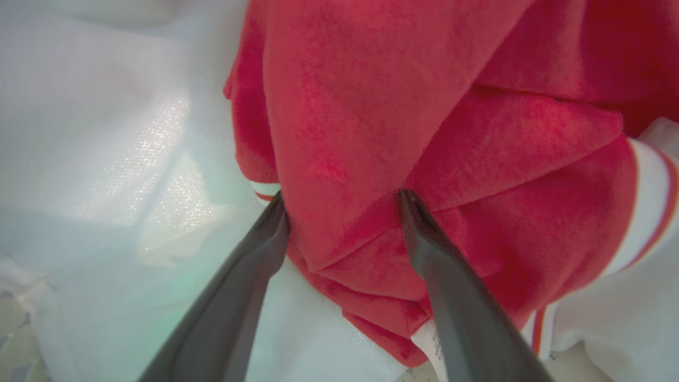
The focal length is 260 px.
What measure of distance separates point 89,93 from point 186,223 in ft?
0.190

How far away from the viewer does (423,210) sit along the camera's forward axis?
0.294 ft

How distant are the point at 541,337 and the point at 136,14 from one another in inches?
7.77

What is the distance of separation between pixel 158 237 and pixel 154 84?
6.2 cm

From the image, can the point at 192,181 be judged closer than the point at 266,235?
No

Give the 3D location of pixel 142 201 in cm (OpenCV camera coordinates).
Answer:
(-8.3, 0.9, 10.5)

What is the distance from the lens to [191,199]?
111 mm

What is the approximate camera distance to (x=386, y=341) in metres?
0.128

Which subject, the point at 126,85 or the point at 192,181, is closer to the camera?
the point at 126,85

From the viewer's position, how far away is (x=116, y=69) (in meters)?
0.079

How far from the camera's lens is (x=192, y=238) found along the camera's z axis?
0.112 m

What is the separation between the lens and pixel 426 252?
0.258ft

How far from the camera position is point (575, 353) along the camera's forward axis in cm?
11.8

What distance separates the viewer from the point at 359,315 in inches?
4.83

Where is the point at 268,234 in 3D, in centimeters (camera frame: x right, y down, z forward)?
(-2.3, 1.7, 8.1)

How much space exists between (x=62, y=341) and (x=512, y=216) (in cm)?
17.7

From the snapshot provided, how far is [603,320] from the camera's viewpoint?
9.7 cm

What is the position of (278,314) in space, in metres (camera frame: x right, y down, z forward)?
(-0.029, 0.063, 0.121)

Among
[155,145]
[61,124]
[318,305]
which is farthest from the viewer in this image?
[318,305]

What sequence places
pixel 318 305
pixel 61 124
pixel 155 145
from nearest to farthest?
pixel 61 124
pixel 155 145
pixel 318 305

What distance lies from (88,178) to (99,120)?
24 millimetres

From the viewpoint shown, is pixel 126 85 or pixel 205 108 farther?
pixel 205 108
